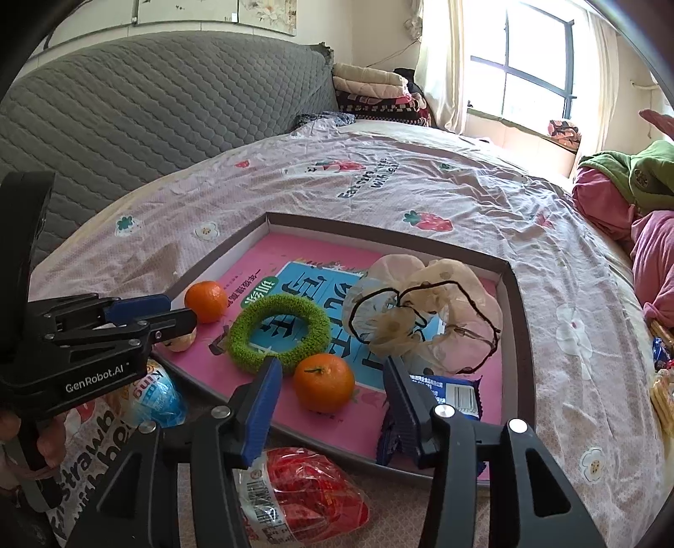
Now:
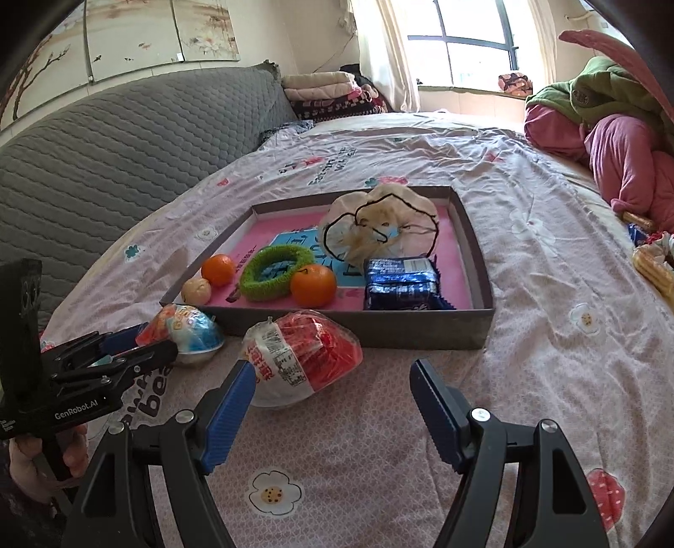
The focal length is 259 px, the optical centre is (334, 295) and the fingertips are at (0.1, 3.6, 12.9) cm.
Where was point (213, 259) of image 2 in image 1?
[200, 288]
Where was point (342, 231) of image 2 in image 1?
[376, 306]
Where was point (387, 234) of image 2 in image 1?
[428, 320]
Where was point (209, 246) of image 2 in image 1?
[206, 257]
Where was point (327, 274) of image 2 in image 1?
[345, 380]
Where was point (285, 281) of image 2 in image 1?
[288, 364]
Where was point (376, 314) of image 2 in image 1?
[397, 473]
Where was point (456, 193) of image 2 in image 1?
[511, 270]
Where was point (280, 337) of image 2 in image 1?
[272, 502]
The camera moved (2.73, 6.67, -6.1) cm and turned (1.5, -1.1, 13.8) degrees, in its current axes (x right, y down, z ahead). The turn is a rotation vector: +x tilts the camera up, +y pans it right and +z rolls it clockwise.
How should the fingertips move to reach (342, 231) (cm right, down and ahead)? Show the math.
Same point in image 1: (376, 306)
Lens distortion: small
Without the rotation = (376, 306) rotated by (-1.5, 1.1, -13.8) degrees = (383, 302)
Disparity in y = 302 - 231 = 71 px
Pixels from centre = 302 - 295 = 7 px
Depth = (focal length * move down - pixels from centre * move ahead) / disparity = (259 * 6.67 - 7 * (-6.1)) / 71 = (1727.53 - (-42.7)) / 71 = 1770.23 / 71 = 24.9 cm
Right of the camera: about 0.7 cm
Down from the camera: about -6.3 cm
Offset = (right, down, depth) - fingertips = (0.7, -6.3, 24.9) - (0.1, 3.6, 12.9) = (0.6, -9.9, 12.0) cm
Between the fingers? no
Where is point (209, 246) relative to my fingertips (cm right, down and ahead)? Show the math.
Same point in image 1: (206, 257)
Lens distortion: too large to triangulate
Estimated depth: about 30.8 cm
Right of the camera: about -16.4 cm
Down from the camera: about -6.4 cm
Offset = (right, down, depth) - fingertips = (-16.4, -6.4, 30.8) - (0.1, 3.6, 12.9) = (-16.5, -10.0, 17.9) cm
Between the fingers? no
